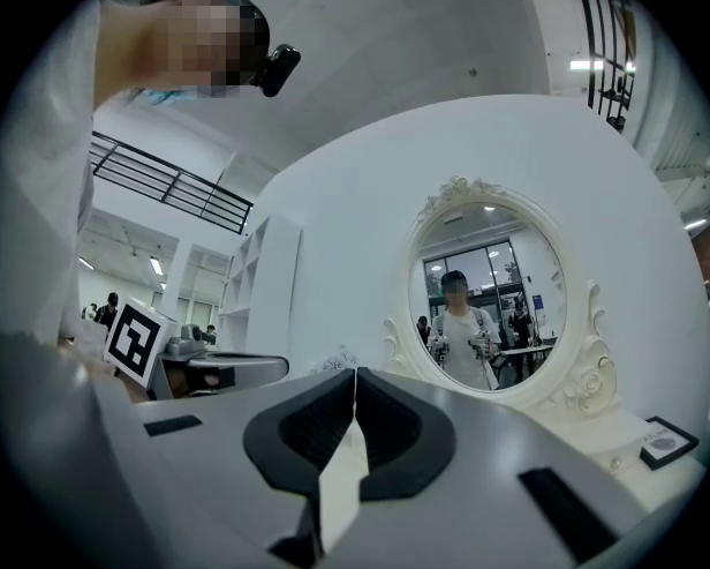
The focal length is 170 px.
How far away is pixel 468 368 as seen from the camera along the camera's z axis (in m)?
0.40

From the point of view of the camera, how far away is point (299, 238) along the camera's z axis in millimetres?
1225

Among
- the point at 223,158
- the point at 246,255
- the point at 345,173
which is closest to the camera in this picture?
the point at 345,173

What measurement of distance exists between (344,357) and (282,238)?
37.40 inches

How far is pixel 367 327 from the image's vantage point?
644 millimetres

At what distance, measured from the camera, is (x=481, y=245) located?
471 mm

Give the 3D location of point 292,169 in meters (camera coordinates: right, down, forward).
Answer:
(-0.869, -1.576, 2.066)

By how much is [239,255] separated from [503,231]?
5.892 ft

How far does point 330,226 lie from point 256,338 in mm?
753

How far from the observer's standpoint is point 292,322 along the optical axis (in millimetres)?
981

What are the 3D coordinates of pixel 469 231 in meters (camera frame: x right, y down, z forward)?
(0.377, -0.175, 0.498)

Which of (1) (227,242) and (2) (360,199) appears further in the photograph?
(1) (227,242)

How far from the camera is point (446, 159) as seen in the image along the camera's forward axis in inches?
23.52

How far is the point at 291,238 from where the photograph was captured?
1.18 metres

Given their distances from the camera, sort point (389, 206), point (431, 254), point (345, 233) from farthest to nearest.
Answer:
point (345, 233)
point (389, 206)
point (431, 254)

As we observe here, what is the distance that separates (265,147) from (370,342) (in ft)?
14.82

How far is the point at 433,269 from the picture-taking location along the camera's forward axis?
551mm

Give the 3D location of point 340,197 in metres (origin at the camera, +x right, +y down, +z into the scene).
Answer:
(-0.092, -0.538, 1.018)

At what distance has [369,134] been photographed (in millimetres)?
1082

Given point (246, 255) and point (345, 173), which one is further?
point (246, 255)

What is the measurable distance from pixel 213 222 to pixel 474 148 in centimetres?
372.8

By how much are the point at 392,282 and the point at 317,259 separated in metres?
0.52
